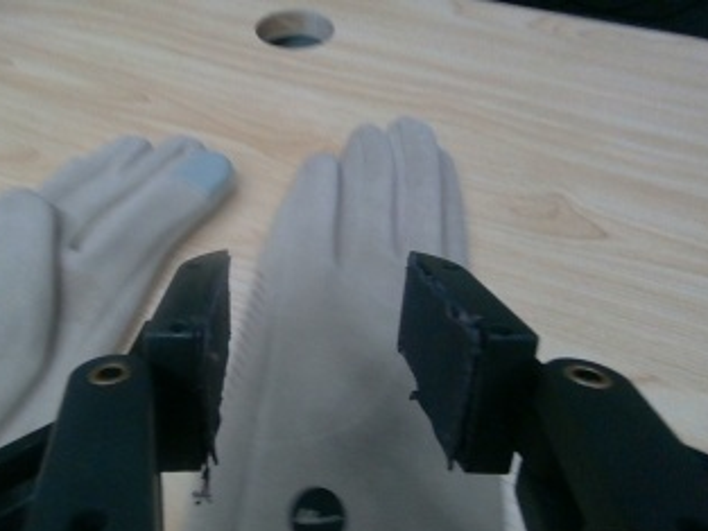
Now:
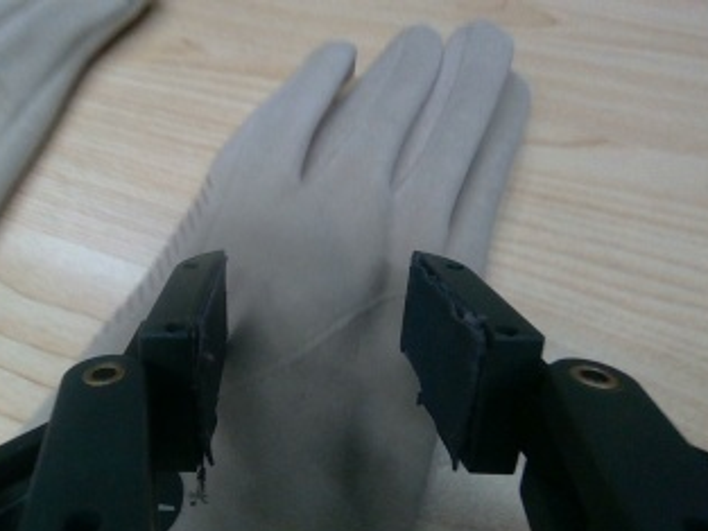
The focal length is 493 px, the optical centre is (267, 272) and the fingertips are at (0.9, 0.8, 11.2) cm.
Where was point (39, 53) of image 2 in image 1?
[129, 252]
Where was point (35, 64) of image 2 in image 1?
[124, 262]
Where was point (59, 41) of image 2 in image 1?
[147, 240]
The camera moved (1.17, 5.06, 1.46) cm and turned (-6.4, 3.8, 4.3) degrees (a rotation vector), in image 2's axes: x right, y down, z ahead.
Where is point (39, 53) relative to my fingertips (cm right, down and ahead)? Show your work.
Match in image 1: (129, 252)
Lens distortion: small
Without the rotation = (129, 252) rotated by (6.4, -3.8, -4.3) degrees = (88, 207)
Shift in y = 207 - 53 = 154 px
Pixels from centre = 207 - 272 = -65 px
Depth = (focal length × move down - pixels from centre × move ahead) / shift = (493 × 5.06 - (-65) × 1.46) / 154 = (2494.58 - (-94.9)) / 154 = 2589.48 / 154 = 16.8 cm
Right of the camera = (x - centre x) × depth / focal length = (39 - 267) × 16.8 / 493 = -7.8 cm
Down from the camera = (y - centre y) × depth / focal length = (53 - 272) × 16.8 / 493 = -7.5 cm
Offset = (right, down, depth) - fingertips = (-7.8, -7.5, 16.8) - (0.9, 0.8, 11.2) = (-8.7, -8.3, 5.6) cm
Between the fingers? no
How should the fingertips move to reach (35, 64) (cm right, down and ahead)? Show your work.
Match in image 1: (124, 262)
Lens distortion: small
Without the rotation = (124, 262) rotated by (6.4, -3.8, -4.3) degrees = (84, 218)
Shift in y = 218 - 64 = 154 px
Pixels from centre = 218 - 272 = -54 px
Depth = (focal length × move down - pixels from centre × move ahead) / shift = (493 × 5.06 - (-54) × 1.46) / 154 = (2494.58 - (-78.84)) / 154 = 2573.42 / 154 = 16.7 cm
Right of the camera = (x - centre x) × depth / focal length = (35 - 267) × 16.7 / 493 = -7.9 cm
Down from the camera = (y - centre y) × depth / focal length = (64 - 272) × 16.7 / 493 = -7.0 cm
Offset = (right, down, depth) - fingertips = (-7.9, -7.0, 16.7) - (0.9, 0.8, 11.2) = (-8.8, -7.8, 5.5) cm
Between the fingers? no
